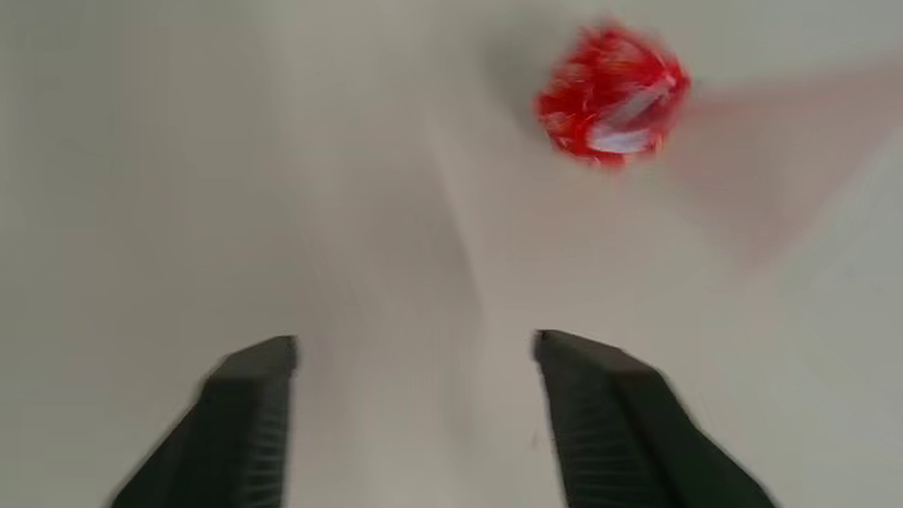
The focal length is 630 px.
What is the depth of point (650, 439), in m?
0.067
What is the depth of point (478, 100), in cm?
14.2
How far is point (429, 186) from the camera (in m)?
0.139
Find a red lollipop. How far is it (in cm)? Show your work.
Position in the image: (610, 93)
Endpoints: (576, 158), (649, 38)
Size in pixels = √((649 − 576)² + (158 − 38)²) = 140 px
True size ≈ 2.9 cm
Depth = focal length × true size / size in pixels = 630 × 2.9 / 140 = 13.1 cm
